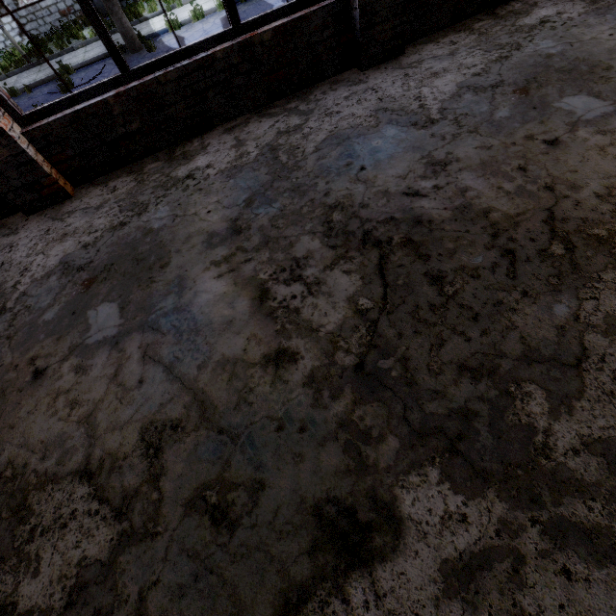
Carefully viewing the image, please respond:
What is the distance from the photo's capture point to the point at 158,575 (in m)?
1.53

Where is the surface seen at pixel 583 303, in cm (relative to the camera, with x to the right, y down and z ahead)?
(160, -3, 179)

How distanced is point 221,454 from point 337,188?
2.32 metres

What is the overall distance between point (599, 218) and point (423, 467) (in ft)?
6.67

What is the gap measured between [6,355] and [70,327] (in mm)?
575

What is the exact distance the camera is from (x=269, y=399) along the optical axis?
1.88 metres

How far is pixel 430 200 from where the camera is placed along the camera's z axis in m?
2.47

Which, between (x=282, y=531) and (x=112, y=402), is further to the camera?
(x=112, y=402)

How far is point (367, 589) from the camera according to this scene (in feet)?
4.39

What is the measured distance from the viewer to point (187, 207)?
314 centimetres

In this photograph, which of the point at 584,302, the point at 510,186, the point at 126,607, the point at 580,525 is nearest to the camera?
the point at 580,525

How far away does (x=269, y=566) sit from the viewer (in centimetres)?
145

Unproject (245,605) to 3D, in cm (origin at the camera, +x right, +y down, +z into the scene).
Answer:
(-28, 135, 139)

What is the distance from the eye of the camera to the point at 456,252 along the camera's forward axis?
7.08 ft

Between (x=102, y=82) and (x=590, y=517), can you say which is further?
(x=102, y=82)

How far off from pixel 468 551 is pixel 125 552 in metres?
1.68

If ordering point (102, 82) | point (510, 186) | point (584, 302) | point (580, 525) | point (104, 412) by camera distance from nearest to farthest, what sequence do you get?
point (580, 525) → point (584, 302) → point (104, 412) → point (510, 186) → point (102, 82)

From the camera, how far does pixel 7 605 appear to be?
5.23 ft

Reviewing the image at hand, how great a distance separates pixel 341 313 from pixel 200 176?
2.43m

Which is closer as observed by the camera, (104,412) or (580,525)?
(580,525)

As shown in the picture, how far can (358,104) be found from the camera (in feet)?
11.5

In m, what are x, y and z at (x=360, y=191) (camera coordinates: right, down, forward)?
(0.46, -1.03, 2.71)

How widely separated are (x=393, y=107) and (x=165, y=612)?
14.3ft
